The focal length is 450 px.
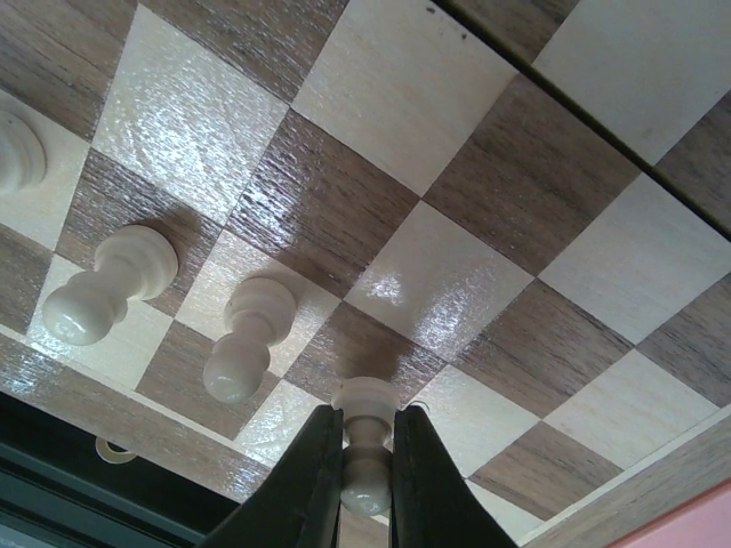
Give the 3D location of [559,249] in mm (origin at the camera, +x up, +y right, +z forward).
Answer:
(5, 40, 92)

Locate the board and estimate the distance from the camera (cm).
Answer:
(399,284), 9.9 cm

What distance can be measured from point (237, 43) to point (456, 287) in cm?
6.4

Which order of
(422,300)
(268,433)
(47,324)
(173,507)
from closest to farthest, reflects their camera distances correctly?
(47,324)
(422,300)
(268,433)
(173,507)

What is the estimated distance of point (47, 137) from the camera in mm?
90

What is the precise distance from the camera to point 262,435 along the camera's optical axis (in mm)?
126

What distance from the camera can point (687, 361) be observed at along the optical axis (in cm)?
10.3

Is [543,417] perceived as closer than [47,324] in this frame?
No

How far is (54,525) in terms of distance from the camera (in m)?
0.20

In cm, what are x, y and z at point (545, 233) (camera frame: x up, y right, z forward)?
(0.8, 3.6, 9.1)

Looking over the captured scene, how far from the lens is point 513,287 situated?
0.10 metres

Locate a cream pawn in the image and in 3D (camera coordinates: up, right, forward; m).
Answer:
(368, 470), at (-0.036, 0.000, 0.082)

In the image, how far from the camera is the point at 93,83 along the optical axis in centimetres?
8.4

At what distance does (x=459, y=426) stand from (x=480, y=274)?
4.6cm

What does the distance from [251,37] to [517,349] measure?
0.09 metres

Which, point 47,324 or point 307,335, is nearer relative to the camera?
point 47,324

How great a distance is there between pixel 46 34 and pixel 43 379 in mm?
90

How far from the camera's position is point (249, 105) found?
84 mm

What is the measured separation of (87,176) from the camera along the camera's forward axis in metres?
0.09
